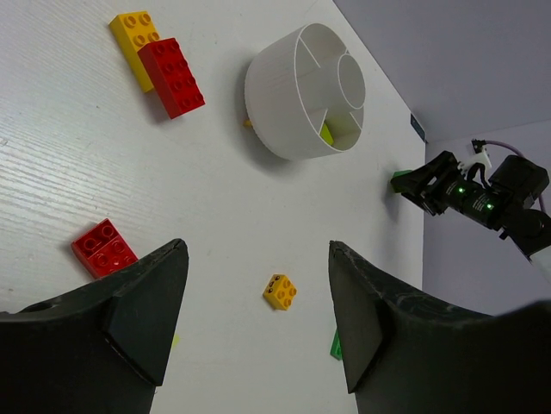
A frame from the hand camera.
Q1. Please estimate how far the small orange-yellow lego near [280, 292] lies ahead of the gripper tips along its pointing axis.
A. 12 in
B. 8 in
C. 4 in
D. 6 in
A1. C

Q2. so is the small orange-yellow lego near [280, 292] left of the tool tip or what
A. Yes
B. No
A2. B

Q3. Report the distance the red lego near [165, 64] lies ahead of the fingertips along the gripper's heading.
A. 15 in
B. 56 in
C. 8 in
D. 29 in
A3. C

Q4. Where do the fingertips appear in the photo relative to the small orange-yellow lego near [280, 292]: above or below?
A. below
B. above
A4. B

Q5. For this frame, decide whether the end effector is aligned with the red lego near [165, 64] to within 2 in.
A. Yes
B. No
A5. B

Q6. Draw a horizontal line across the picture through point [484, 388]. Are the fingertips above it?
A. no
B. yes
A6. B

